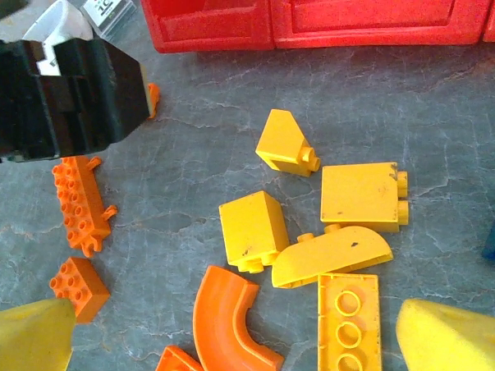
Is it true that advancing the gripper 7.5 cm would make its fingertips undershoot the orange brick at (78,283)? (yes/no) yes
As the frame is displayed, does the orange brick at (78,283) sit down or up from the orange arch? up
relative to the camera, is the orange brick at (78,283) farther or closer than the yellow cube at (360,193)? farther
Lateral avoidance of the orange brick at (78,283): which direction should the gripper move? right
